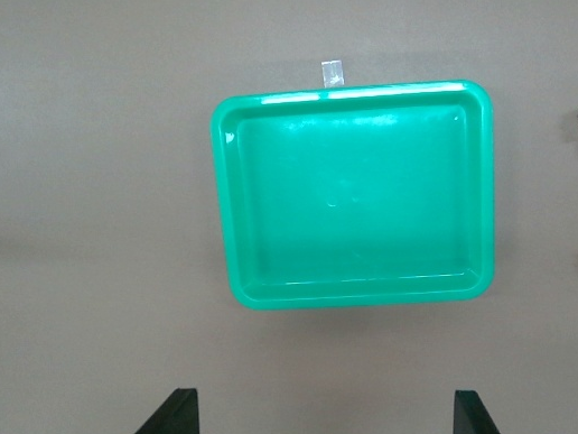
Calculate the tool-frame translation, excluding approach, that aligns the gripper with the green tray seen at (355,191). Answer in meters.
Shift 0.010 meters right and 0.084 meters up.
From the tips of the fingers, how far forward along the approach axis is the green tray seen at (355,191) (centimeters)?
Approx. 40.4 centimeters.
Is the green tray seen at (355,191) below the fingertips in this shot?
No.
